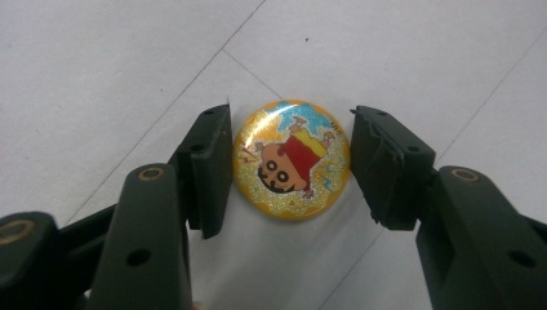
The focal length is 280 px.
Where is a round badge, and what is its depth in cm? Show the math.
Location: (290, 145)
Endpoints: (290, 101), (290, 218)
Size in pixels = 218 − 101 = 117 px
True size ≈ 4.3 cm
Distance = focal length × true size ÷ size in pixels = 280 × 4.3 ÷ 117 = 10.3 cm
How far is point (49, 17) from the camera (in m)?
0.109
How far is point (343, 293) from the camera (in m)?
0.104
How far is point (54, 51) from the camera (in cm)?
10.8
